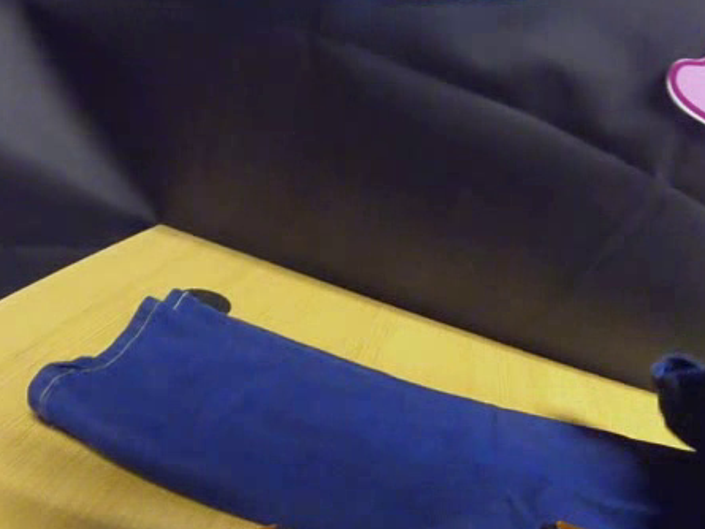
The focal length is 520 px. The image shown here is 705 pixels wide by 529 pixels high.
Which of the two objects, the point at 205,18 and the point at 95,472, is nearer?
the point at 95,472

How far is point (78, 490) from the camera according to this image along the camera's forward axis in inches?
9.25

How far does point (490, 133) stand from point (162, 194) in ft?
1.19

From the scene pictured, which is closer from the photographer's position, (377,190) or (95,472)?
(95,472)

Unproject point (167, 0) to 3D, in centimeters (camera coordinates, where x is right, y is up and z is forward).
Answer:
(-17.8, 27.7, 38.8)

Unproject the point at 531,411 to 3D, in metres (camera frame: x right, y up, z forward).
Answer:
(0.170, -0.159, 0.445)

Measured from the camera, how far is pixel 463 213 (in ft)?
1.52

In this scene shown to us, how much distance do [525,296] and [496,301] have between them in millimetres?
32

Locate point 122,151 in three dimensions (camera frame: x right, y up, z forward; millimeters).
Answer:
(-260, 148, 519)

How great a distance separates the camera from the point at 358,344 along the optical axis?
1.603 ft

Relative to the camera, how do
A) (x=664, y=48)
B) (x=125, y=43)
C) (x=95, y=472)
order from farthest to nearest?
(x=125, y=43)
(x=664, y=48)
(x=95, y=472)

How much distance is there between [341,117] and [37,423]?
1.195 ft

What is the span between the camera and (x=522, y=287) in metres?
0.50

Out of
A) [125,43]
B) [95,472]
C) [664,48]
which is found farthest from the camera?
[125,43]

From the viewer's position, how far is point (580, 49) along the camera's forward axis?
345 mm

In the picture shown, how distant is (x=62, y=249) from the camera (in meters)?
0.56

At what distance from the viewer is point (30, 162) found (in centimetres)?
49.3

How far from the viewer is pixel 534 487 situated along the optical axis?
1.092 ft

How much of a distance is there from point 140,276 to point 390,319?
27.5cm

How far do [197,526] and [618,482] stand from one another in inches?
13.28

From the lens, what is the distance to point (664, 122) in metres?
0.36

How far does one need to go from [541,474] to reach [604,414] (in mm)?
171

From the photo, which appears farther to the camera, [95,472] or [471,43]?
[471,43]
